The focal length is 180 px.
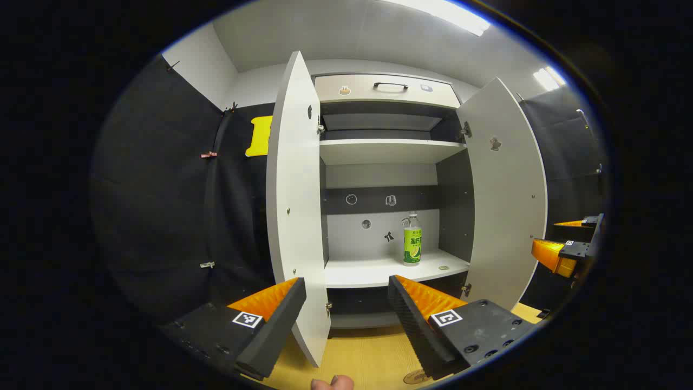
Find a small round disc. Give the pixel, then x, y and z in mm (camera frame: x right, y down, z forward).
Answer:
(443, 268), at (323, 270, 466)

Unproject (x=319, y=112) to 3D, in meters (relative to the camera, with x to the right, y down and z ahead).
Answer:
(-0.081, -0.286, 0.455)

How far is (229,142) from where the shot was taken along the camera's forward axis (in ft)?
2.789

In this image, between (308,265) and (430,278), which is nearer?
(308,265)

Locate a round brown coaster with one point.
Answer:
(416, 377)

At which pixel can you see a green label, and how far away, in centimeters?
(412,239), 54.2 centimeters

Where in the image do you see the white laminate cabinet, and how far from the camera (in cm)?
[387,151], 56.3 cm

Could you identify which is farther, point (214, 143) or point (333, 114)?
point (214, 143)

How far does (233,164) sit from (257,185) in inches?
8.80

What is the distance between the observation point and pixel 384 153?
582 millimetres

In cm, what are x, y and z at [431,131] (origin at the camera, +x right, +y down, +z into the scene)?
(40.5, -35.3, 70.2)

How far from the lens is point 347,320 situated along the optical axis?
44.7cm

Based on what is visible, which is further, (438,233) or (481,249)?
(438,233)

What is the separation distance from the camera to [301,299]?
12.3 cm

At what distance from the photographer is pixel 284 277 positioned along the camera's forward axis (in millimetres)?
181

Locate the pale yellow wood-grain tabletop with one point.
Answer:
[368,354]

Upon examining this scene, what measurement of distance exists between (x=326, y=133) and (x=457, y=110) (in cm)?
56.6

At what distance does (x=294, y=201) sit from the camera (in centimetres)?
25.0

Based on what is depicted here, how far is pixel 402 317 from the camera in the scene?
0.086 m

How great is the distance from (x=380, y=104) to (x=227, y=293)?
131.8 cm

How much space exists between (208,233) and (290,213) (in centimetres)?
88.0

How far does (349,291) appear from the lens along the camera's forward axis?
26.64 inches
